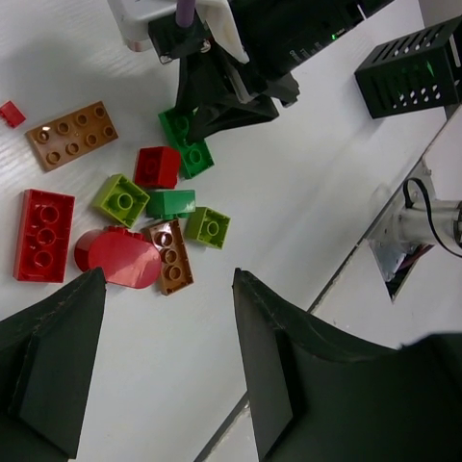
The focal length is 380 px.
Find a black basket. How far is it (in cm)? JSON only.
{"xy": [425, 69], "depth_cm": 43.9}
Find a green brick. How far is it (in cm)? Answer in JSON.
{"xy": [119, 199], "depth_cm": 30.6}
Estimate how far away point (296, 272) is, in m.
0.453
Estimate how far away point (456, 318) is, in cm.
72.0
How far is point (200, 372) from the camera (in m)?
0.377
